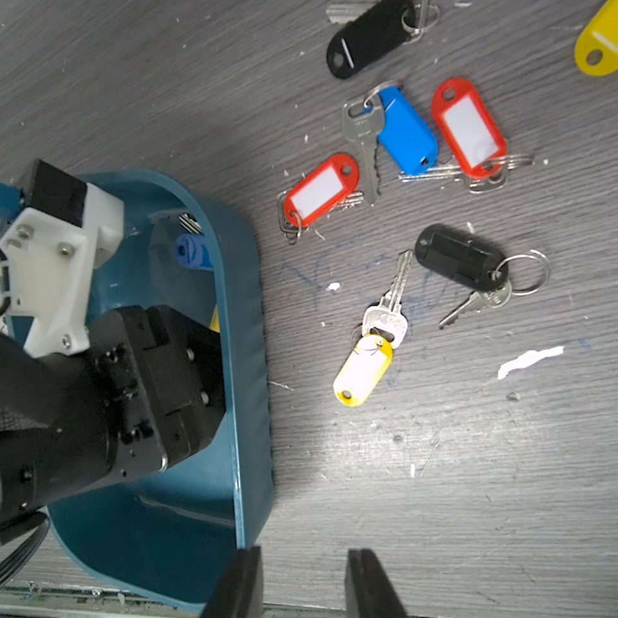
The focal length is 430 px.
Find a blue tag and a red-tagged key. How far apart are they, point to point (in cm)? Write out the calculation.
Blue tag: at (408, 138), depth ~ 22.3 cm
Red-tagged key: at (476, 141), depth ~ 21.3 cm
Offset across the image ~ 3.2 cm
Depth offset = 22.3 - 21.3 = 1.0 cm
Total distance = sqrt(offset across the image**2 + depth offset**2) = sqrt(3.2**2 + 1.0**2) = 3.4 cm
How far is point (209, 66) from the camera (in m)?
0.266
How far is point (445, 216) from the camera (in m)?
0.230
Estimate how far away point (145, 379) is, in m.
0.173
